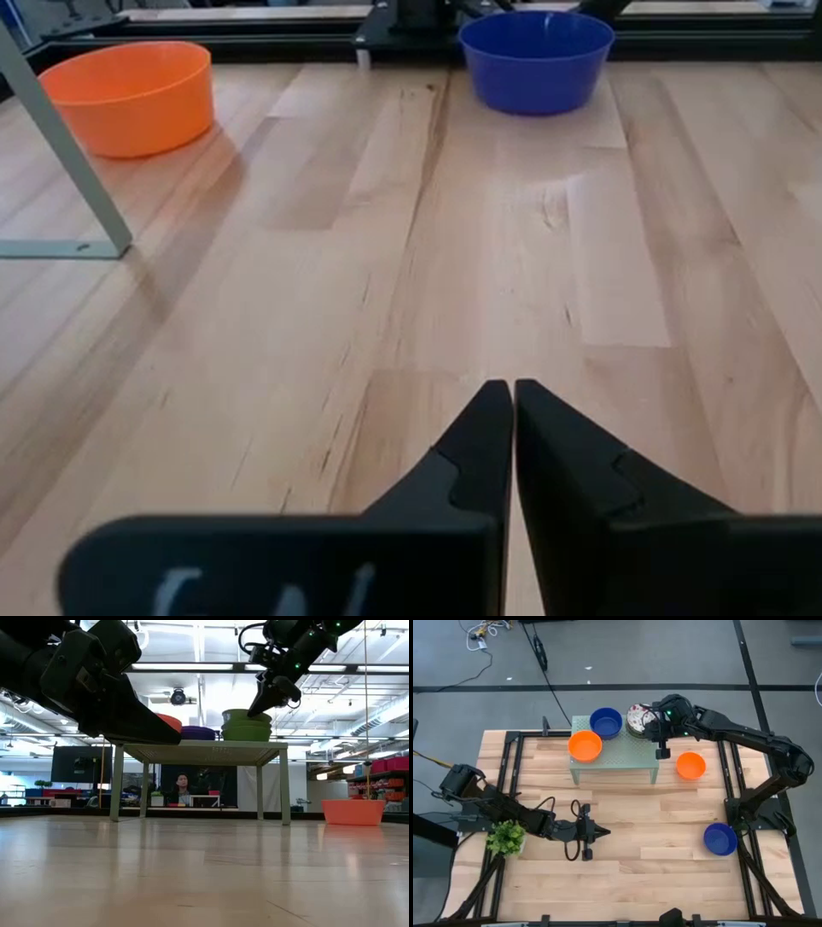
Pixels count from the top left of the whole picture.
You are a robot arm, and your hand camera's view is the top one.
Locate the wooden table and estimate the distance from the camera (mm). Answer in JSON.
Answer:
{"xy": [631, 342], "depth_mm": 244}

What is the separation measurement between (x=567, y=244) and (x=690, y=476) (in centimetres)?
14.6

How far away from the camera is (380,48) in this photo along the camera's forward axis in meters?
0.502

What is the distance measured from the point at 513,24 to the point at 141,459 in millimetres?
424

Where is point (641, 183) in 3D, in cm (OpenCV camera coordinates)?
(14.6, -7.9, 33.9)

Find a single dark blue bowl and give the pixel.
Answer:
(536, 61)

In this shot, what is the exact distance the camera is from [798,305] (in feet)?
0.822

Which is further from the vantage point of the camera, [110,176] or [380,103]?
[380,103]

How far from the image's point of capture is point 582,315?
0.855 ft

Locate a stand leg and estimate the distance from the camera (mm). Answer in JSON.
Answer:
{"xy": [48, 137], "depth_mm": 282}

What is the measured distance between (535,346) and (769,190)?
0.202 metres

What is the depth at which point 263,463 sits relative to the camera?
22.0 centimetres

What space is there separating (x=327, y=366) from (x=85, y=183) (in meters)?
0.167

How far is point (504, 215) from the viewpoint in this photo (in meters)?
0.327

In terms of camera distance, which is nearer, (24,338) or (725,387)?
(725,387)

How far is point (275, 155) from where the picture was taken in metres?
0.407

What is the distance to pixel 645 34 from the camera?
0.485 meters

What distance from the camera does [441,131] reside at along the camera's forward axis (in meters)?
0.414

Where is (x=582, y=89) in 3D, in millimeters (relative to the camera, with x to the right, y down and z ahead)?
(129, -165, 410)

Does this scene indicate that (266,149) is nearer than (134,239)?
No
